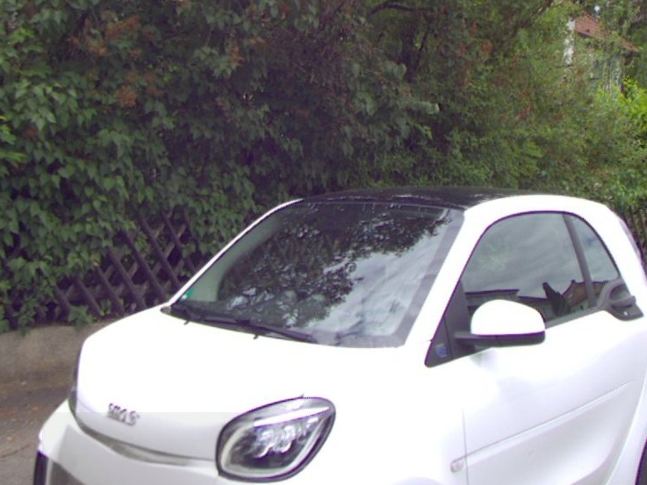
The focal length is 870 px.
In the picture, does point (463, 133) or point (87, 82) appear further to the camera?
point (463, 133)

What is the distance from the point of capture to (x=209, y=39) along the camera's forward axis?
6.32 metres

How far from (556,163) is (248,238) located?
7613 millimetres

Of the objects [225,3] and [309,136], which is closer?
[225,3]

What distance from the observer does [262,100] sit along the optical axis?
720 centimetres

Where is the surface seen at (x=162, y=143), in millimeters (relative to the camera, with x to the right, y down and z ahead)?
(-1286, -761, 6821)

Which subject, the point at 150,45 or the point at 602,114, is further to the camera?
the point at 602,114

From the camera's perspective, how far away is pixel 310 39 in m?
6.95

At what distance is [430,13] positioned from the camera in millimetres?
7644

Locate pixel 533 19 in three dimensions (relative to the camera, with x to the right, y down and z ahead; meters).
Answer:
(2.21, -2.30, 9.46)

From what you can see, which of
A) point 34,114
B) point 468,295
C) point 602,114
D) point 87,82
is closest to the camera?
point 468,295

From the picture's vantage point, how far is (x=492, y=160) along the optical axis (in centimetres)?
967

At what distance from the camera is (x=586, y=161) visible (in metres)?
12.6

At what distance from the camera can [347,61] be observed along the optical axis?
27.3 feet

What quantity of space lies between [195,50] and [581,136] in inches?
266

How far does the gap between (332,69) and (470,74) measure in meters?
2.00

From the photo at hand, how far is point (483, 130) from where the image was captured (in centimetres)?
948

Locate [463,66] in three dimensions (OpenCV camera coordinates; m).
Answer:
(1.16, -1.44, 7.43)

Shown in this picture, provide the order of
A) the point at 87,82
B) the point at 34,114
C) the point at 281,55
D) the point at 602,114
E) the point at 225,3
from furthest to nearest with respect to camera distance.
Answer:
the point at 602,114
the point at 281,55
the point at 225,3
the point at 87,82
the point at 34,114

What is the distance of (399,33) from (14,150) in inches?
219

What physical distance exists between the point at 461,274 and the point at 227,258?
147 centimetres

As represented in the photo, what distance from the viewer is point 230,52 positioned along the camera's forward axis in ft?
20.6

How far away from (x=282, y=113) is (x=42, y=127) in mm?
2328
